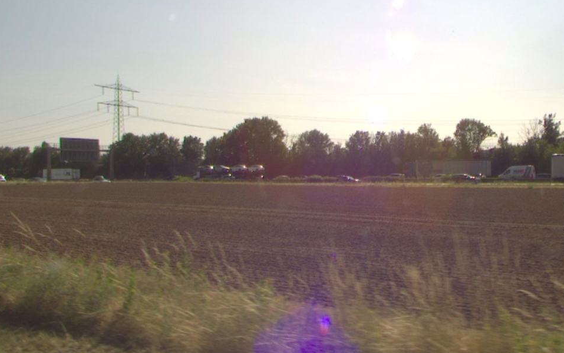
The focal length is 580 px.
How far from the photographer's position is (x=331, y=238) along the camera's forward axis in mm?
19477

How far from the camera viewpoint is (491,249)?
1663cm

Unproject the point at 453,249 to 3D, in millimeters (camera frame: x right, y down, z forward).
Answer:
(5070, 2084, 16582)

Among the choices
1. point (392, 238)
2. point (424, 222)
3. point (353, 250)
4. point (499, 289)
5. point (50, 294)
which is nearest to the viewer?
point (50, 294)

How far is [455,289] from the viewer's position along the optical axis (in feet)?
36.2

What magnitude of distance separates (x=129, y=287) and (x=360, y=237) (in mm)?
13710

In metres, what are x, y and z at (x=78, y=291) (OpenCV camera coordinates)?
(-2.35, 1.29, 7.05)

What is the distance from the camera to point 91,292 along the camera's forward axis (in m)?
6.98

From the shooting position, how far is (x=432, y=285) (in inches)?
450

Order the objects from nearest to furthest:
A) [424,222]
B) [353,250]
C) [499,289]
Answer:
[499,289]
[353,250]
[424,222]

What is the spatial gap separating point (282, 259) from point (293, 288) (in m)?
3.60

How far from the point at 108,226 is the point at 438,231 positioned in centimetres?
1269

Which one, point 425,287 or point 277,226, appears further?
point 277,226

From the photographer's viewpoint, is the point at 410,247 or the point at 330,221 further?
the point at 330,221

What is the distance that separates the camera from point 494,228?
76.5 ft

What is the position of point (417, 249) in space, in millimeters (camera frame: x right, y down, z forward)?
(4007, 2065, 16716)

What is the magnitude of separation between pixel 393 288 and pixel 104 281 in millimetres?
5451

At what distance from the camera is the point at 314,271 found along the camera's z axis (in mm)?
13263

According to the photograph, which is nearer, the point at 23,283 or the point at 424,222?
the point at 23,283

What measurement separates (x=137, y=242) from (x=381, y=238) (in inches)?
307

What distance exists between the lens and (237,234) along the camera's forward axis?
2050cm

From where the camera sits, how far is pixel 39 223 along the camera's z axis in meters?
24.0

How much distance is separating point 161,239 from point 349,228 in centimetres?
774
